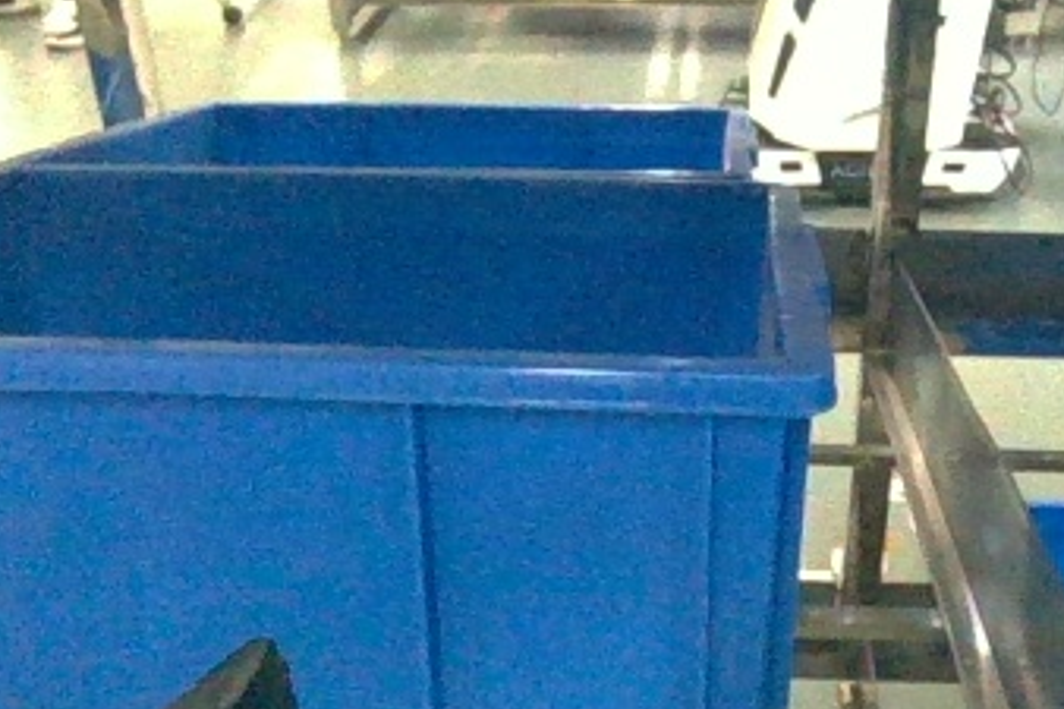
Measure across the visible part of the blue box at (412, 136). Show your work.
Actual size ~ 46.0 cm
Opposite edges: (118, 131), (754, 143)
Size in pixels = sqrt((754 - 118)**2 + (143 - 131)**2) = 636 px
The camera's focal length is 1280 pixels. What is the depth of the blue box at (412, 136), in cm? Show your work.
Depth = focal length * actual size / size in pixels = 1280 * 46.0 / 636 = 92.6 cm
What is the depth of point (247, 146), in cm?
105.7
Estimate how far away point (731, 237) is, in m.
0.732
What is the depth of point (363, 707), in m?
0.466
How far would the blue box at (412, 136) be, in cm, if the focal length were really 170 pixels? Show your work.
Depth = focal length * actual size / size in pixels = 170 * 46.0 / 636 = 12.3 cm
